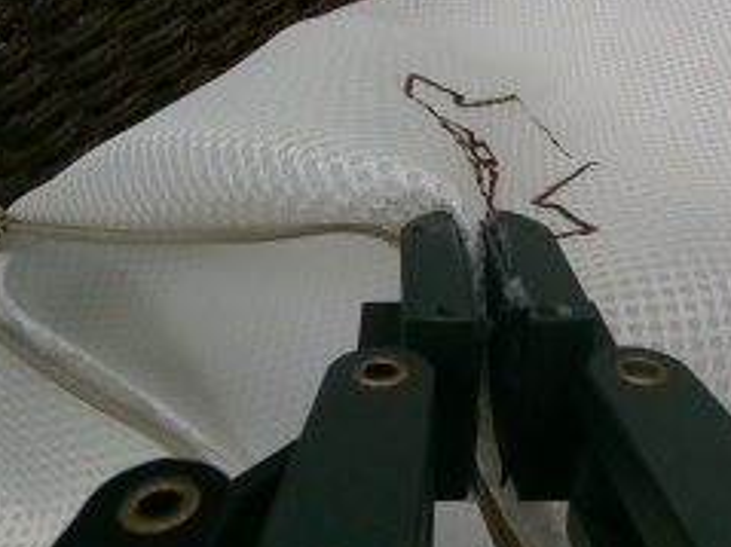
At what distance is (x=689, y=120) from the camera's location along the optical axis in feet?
0.709

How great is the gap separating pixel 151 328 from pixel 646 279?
0.131 meters

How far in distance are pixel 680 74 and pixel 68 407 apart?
22.6 cm

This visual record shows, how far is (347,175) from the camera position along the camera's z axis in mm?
128

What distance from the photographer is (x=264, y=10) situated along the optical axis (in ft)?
0.946

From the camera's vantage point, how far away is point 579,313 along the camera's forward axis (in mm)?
79

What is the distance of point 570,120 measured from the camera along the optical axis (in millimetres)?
229

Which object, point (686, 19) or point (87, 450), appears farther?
point (686, 19)

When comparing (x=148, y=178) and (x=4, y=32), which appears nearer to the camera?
(x=148, y=178)

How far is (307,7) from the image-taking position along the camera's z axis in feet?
0.993

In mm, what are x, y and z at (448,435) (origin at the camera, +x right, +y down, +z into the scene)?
(10, 20, 81)

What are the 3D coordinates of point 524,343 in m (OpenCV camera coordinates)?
(0.019, 0.008, 0.078)

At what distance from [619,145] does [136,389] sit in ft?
0.542

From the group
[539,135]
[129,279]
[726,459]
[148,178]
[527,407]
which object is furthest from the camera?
[539,135]

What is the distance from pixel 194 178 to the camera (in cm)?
15.0

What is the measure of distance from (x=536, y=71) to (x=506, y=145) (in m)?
0.055

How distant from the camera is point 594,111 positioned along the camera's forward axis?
230mm

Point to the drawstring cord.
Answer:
[139, 236]
